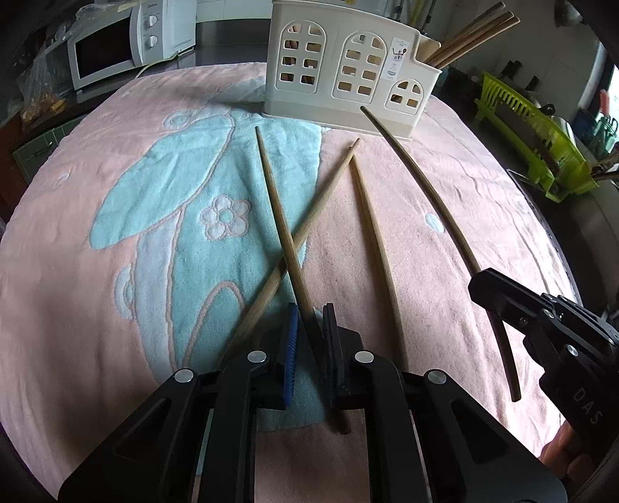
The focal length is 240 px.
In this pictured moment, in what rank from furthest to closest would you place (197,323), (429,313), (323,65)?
(323,65)
(429,313)
(197,323)

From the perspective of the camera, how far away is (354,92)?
21.2 cm

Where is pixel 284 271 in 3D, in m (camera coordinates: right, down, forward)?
(-0.016, 0.012, 0.142)

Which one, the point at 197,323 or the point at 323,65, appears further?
the point at 323,65

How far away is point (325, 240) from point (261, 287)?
0.177 feet

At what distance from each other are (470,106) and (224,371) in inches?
41.71

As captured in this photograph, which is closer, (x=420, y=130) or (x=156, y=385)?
(x=156, y=385)

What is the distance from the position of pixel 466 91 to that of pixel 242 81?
905 millimetres

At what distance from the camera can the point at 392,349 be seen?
12.5 centimetres

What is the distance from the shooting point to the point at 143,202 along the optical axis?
0.15 meters

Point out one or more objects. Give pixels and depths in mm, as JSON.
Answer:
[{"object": "pink towel", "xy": [445, 185], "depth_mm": 223}]

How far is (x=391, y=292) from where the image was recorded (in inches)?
5.65

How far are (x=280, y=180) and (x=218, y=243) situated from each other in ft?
0.24

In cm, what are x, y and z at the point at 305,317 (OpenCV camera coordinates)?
(-0.4, 3.6, 12.2)

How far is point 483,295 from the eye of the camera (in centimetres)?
9.8

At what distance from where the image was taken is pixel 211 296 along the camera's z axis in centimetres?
12.6

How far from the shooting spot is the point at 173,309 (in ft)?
0.38

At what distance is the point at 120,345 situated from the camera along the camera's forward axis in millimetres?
96
